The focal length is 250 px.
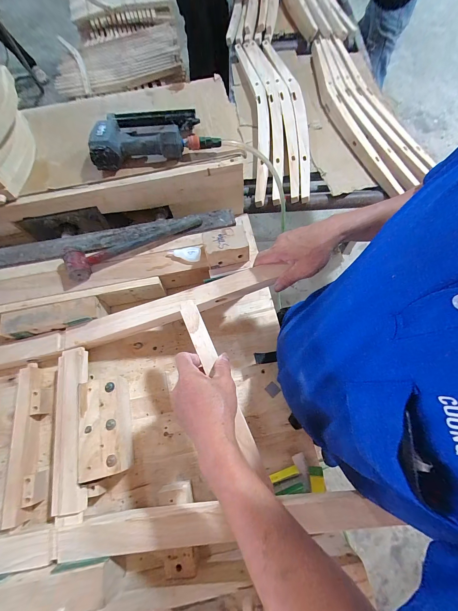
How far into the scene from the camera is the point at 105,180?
0.579 metres

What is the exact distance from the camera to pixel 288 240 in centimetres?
41.2

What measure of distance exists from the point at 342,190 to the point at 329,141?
0.244 meters

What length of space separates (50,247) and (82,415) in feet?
1.282

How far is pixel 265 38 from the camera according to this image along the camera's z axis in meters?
1.228

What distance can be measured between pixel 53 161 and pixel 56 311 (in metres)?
0.364

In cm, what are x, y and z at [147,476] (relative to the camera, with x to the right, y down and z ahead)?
(-16.0, 33.6, 49.9)

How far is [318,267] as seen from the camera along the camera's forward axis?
405mm

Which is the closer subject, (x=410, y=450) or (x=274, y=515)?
(x=410, y=450)

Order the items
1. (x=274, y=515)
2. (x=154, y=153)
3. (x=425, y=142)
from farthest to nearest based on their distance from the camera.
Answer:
(x=425, y=142) > (x=154, y=153) > (x=274, y=515)

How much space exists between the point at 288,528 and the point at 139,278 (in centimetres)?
50.4

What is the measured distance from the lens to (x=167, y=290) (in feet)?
2.121

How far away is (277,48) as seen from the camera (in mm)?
1262

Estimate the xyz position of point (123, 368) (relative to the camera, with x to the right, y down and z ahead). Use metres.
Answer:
(-0.241, 0.142, 0.578)

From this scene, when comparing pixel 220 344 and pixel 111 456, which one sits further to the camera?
pixel 220 344

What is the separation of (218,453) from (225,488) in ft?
0.108

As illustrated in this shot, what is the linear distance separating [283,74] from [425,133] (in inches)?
60.67

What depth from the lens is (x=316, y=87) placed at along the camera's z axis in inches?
42.55

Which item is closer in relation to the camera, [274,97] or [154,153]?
[154,153]

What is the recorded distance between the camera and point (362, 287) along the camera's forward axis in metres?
0.352

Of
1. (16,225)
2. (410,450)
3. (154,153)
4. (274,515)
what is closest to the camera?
(410,450)

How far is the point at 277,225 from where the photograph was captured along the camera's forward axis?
5.536ft

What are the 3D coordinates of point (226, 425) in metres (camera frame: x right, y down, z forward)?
(-0.003, 0.144, 0.304)
